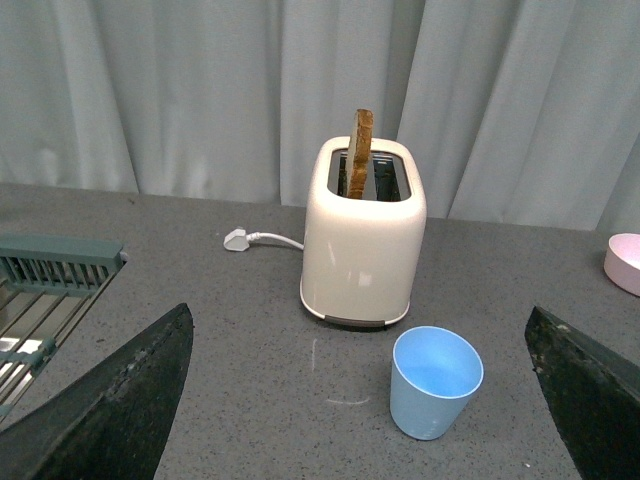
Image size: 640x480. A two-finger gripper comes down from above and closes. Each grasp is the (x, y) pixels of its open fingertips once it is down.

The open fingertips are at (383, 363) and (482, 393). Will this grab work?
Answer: Yes

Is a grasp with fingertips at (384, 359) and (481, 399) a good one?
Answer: Yes

